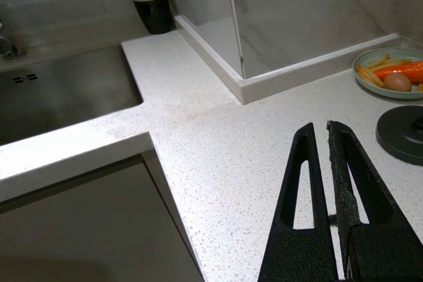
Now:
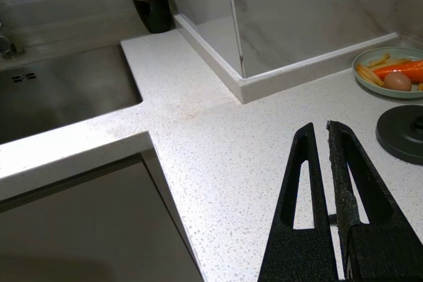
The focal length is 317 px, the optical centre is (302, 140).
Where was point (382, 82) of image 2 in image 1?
[382, 83]
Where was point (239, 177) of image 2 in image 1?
[240, 177]
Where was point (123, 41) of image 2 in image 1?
[124, 42]
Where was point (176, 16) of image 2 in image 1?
[177, 17]
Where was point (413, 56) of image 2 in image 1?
[413, 57]
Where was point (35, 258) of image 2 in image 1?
[35, 259]
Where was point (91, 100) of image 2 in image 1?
[91, 101]
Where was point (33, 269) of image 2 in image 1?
[34, 270]
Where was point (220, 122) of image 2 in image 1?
[220, 123]
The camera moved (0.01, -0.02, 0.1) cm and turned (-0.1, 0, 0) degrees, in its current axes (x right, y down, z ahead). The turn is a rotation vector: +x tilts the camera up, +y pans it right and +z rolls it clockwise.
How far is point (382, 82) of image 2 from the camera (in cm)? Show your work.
Same point in image 1: (382, 83)
Lens distortion: small
Corrected for the turn = (382, 83) rotated by (0.1, 0, 0) degrees = (382, 82)
Shift in x = 382 - 382 = 0 px, too small to triangulate
Depth ~ 59.1 cm
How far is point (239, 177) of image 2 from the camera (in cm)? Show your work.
Same point in image 1: (240, 177)
Lens distortion: small
Corrected for the turn = (240, 177) rotated by (0.1, 0, 0) degrees = (240, 176)
Shift in x = 240 - 239 = 1 px, too small to triangulate
Depth ~ 44.0 cm
